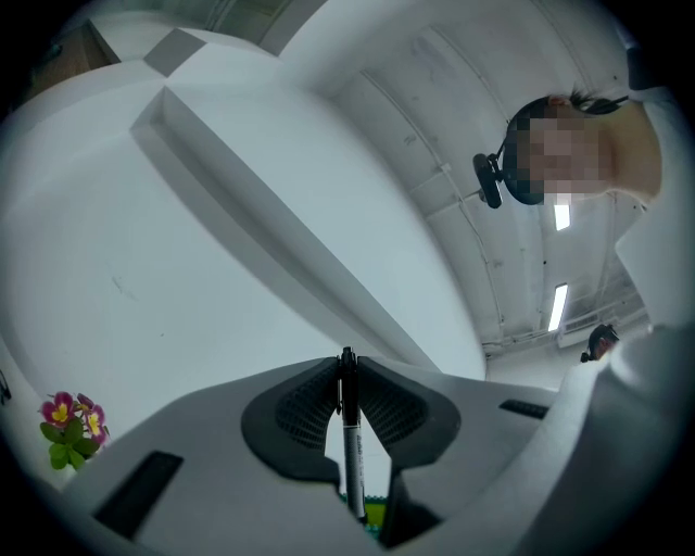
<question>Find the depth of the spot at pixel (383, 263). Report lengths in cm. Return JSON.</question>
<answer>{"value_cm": 71.2}</answer>
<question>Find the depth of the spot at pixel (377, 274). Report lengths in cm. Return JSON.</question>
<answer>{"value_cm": 64.2}</answer>
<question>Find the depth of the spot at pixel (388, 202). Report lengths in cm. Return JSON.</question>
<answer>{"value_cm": 105.4}</answer>
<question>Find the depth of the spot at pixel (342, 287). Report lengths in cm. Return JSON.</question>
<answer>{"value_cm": 60.4}</answer>
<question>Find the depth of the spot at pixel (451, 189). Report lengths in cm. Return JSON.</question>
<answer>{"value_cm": 150.4}</answer>
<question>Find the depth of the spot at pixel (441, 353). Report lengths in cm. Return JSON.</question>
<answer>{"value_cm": 91.4}</answer>
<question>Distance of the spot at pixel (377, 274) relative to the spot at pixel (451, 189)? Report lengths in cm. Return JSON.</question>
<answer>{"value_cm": 166.0}</answer>
